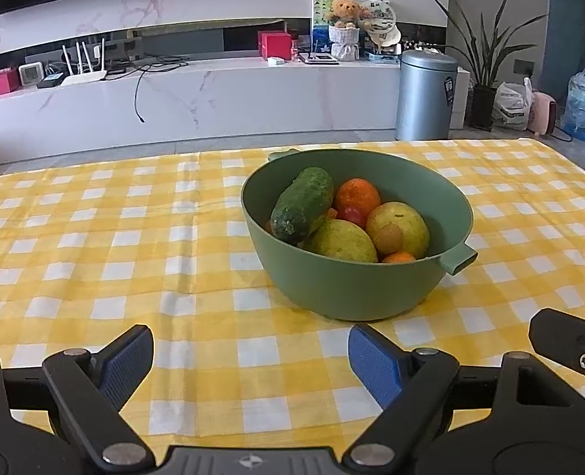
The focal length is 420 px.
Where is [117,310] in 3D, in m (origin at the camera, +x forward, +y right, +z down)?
(0.334, -0.148, 0.063)

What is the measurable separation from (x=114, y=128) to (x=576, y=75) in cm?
253.8

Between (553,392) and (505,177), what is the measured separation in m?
0.580

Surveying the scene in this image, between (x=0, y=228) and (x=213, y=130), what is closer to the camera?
(x=0, y=228)

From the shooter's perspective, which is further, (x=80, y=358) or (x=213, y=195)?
(x=213, y=195)

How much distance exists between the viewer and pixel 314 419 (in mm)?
259

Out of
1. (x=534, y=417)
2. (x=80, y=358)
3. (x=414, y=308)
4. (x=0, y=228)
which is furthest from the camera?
(x=0, y=228)

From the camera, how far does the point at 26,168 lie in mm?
1533

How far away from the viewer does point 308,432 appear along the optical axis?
25.2 centimetres

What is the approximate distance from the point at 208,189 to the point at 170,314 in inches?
8.67

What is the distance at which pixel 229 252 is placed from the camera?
1.342 ft

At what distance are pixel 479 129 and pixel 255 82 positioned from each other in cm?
117.6

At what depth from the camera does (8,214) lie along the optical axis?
0.461 meters

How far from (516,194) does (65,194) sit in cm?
62.2

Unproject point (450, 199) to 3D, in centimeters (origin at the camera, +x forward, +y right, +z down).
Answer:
(37.2, 14.7, -3.4)

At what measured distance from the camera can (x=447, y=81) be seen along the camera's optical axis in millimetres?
1568

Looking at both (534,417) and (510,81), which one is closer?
(534,417)

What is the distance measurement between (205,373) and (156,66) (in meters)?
1.700

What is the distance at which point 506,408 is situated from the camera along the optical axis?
0.240 ft

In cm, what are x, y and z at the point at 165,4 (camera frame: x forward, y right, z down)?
(162.0, -54.5, -104.7)

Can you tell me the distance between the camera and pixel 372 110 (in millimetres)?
1837

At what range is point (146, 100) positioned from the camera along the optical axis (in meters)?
1.603

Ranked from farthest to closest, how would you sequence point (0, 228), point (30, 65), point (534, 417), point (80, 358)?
1. point (30, 65)
2. point (0, 228)
3. point (80, 358)
4. point (534, 417)
